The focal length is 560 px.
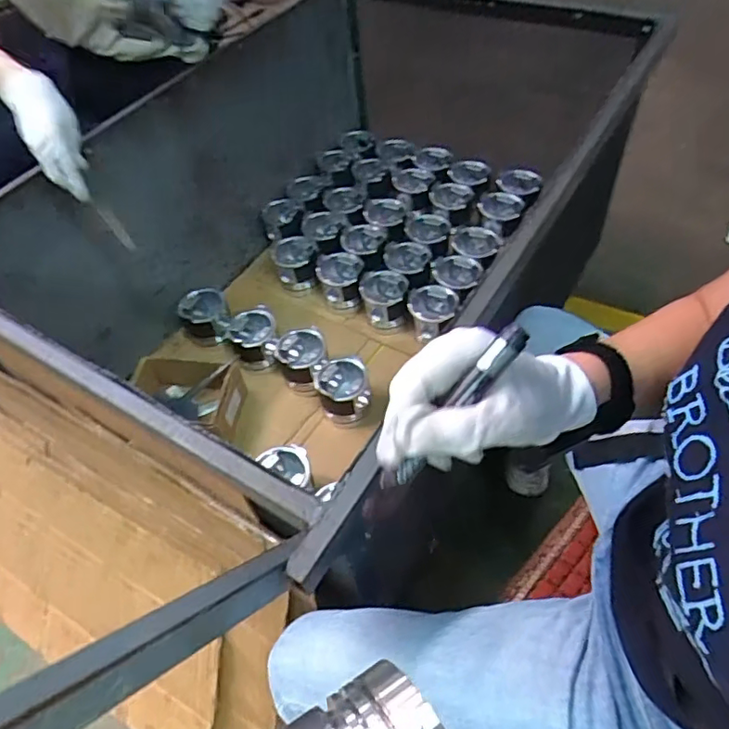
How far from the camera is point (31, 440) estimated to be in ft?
2.89

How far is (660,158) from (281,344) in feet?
2.96

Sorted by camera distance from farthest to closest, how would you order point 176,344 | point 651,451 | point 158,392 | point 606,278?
point 606,278 > point 176,344 > point 158,392 > point 651,451

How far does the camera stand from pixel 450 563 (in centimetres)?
97.3

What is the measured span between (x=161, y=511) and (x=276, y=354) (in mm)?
397

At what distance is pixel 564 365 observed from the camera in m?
0.35

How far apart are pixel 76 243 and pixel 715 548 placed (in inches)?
39.04

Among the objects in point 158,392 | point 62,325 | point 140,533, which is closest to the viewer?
point 140,533

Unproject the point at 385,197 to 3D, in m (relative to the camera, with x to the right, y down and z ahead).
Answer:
(0.050, -0.398, 1.335)

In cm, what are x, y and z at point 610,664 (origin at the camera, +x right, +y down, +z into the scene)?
(20.7, 25.3, 47.3)

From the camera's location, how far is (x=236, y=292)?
4.077 ft

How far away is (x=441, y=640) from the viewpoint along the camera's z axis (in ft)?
1.80

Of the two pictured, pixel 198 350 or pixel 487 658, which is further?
pixel 198 350

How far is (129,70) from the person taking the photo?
3.467 feet

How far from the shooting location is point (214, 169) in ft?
4.35

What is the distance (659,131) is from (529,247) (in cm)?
71.8

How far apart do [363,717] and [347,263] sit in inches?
39.53

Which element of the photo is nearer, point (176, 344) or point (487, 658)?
point (487, 658)

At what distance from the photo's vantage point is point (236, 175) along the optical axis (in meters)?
1.43

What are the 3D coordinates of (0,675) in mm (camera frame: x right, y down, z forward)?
(-680, 581, 1049)

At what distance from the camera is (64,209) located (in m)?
0.89

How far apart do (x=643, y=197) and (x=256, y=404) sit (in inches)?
37.98

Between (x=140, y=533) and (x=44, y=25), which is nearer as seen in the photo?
(x=140, y=533)
